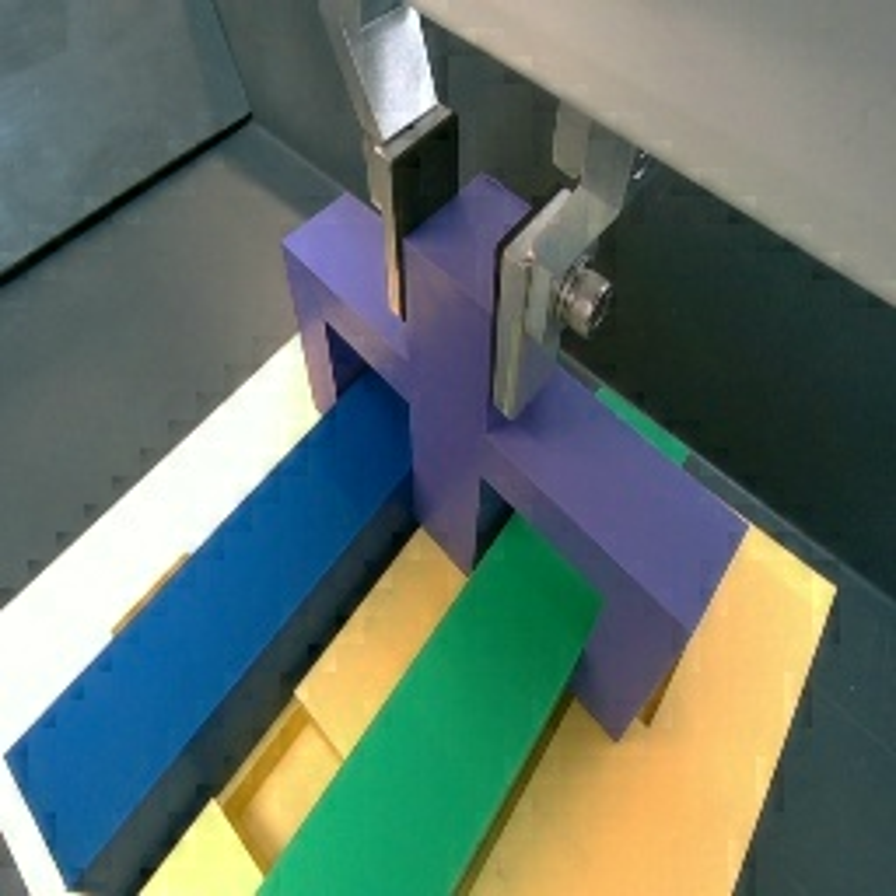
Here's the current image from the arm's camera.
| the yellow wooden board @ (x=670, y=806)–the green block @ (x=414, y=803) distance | 8.2cm |
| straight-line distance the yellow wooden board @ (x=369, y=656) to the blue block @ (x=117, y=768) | 7.6cm |
